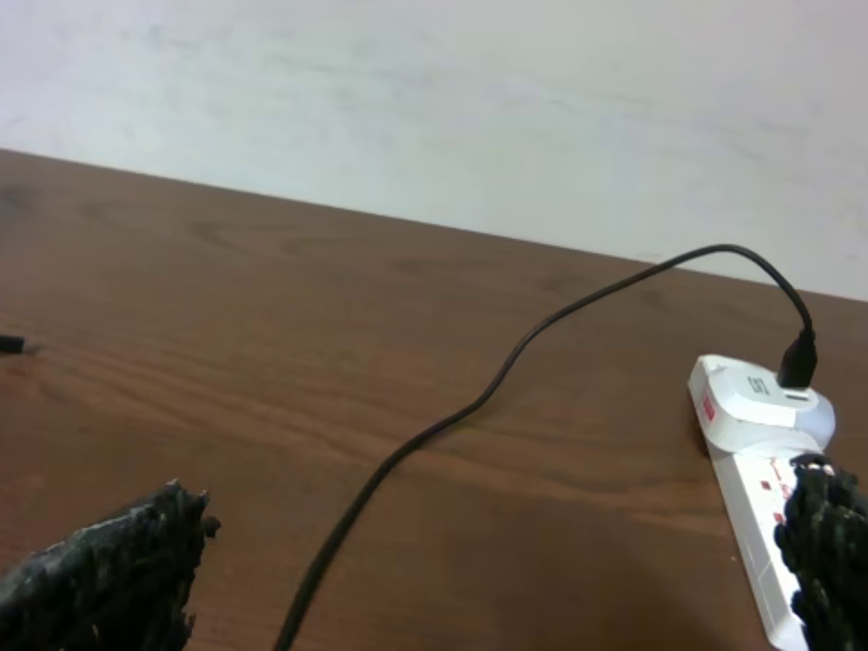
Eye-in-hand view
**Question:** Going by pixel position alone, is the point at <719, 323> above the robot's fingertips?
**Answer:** Yes

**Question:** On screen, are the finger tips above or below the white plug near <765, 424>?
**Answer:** Below

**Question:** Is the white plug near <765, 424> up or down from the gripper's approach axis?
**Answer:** Down

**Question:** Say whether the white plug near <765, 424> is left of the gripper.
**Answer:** No

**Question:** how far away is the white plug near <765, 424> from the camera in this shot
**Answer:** 315 millimetres

